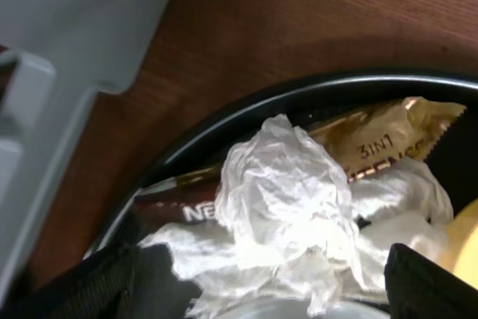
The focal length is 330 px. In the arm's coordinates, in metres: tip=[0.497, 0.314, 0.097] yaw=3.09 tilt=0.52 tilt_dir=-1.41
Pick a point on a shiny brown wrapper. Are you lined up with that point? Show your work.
Shiny brown wrapper: pixel (394, 130)
Spot straight below the gripper: (272, 224)
Error right in the image ≈ 0.059 m
Error up in the image ≈ 0.045 m
Image right, in the arm's axes = (cos(yaw), sin(yaw)) = (cos(3.09), sin(3.09)) = (-0.999, 0.052)
Image up, in the arm's axes = (-sin(yaw), cos(yaw)) = (-0.052, -0.999)
Move = error right × image right + error up × image up = 0.059 × (-0.999, 0.052) + 0.045 × (-0.052, -0.999) = (-0.061, -0.042) m
Goal = tip + move = (0.497, 0.314) + (-0.061, -0.042) = (0.436, 0.272) m
Length of the move = √((-0.061)² + (-0.042)²) = 0.074 m
Lined up (within 0.02 m)? 0.074 ≥ 0.02, so no
